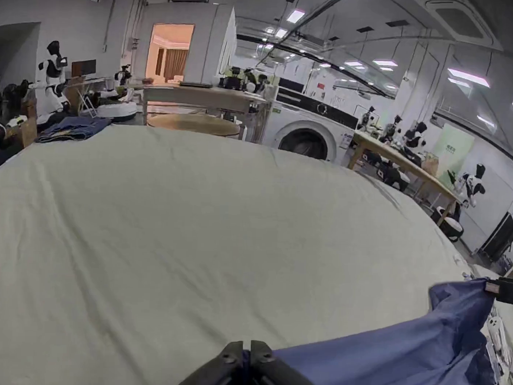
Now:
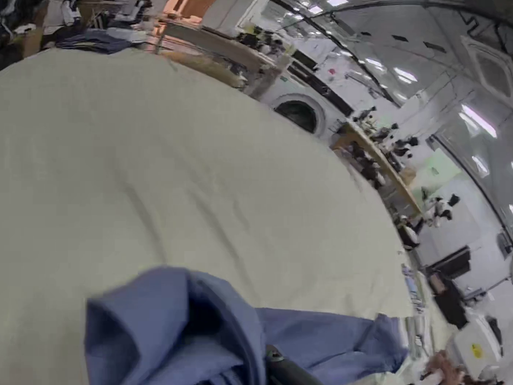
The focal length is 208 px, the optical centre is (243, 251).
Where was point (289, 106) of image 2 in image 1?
[295, 137]
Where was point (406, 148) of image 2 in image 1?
[417, 137]
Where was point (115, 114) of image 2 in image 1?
[88, 217]
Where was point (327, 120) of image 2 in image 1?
[335, 138]
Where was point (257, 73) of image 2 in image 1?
[250, 113]
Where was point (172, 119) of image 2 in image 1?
[157, 204]
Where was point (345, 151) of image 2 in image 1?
[362, 163]
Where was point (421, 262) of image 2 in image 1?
[471, 248]
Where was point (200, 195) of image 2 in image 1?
[205, 313]
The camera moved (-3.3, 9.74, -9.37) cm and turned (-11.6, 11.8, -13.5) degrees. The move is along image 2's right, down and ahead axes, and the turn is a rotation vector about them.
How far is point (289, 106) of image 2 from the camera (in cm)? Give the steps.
Match in image 1: (295, 137)
Lens distortion: too large to triangulate
Depth ≈ 118.9 cm
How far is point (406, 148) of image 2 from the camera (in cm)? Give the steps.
Match in image 1: (417, 137)
Lens distortion: too large to triangulate
Depth ≈ 302.8 cm
